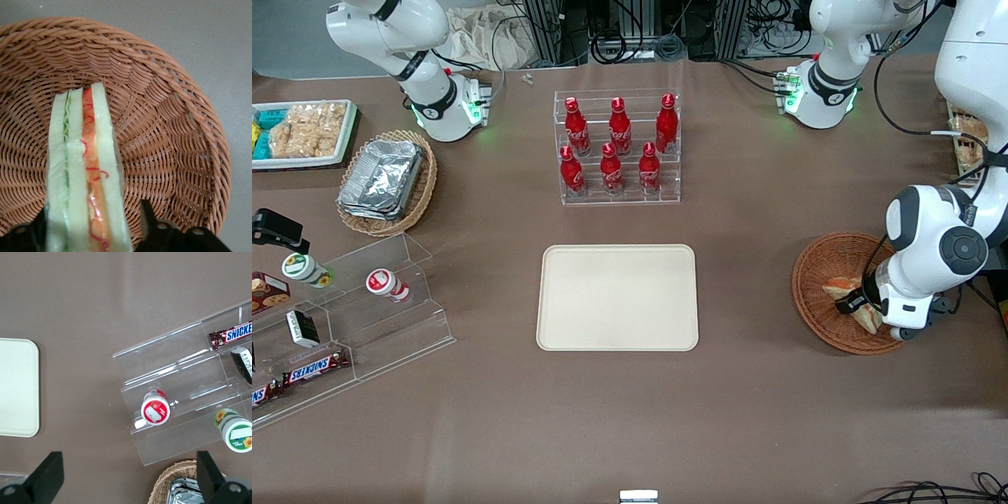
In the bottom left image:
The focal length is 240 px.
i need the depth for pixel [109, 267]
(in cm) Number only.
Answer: 55.3
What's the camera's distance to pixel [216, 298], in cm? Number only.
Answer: 53.2
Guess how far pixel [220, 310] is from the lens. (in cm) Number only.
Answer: 53.3
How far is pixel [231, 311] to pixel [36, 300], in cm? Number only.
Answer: 47.2
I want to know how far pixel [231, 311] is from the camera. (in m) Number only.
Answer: 0.531
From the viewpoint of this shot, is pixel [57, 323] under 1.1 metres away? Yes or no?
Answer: Yes
